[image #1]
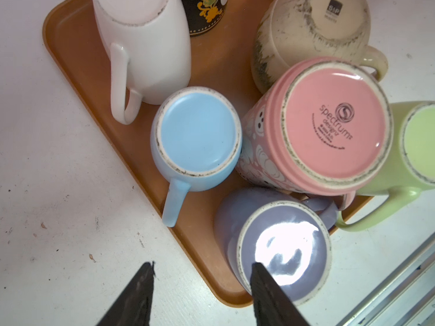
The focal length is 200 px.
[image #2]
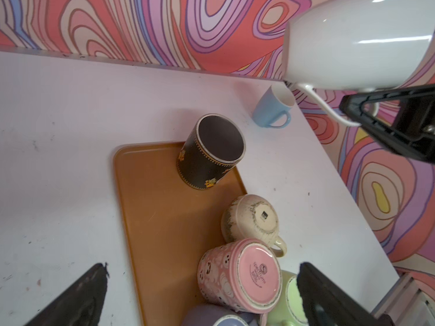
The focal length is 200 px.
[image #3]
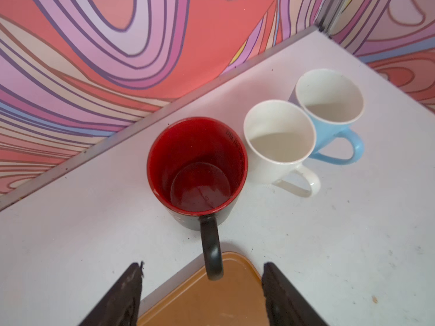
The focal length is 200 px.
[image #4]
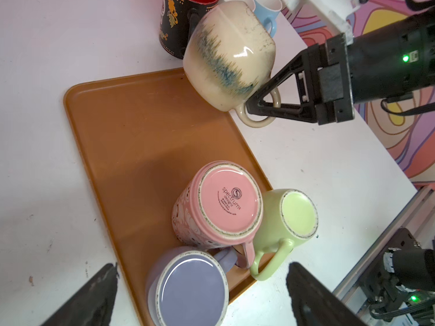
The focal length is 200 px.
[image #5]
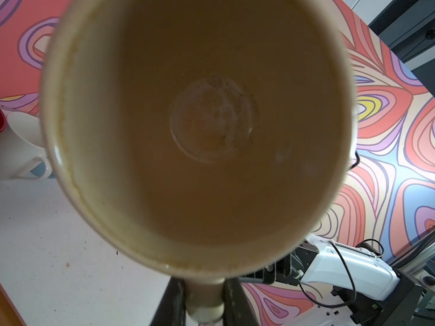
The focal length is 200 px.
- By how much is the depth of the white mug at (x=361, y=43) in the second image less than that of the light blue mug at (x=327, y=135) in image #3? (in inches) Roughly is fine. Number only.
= 3
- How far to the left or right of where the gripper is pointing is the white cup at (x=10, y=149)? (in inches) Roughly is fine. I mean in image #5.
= 12 left
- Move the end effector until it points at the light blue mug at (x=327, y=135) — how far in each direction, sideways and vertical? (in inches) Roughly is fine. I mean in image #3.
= 6 right / 0 up
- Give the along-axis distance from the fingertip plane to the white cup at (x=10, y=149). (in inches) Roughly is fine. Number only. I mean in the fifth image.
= 9
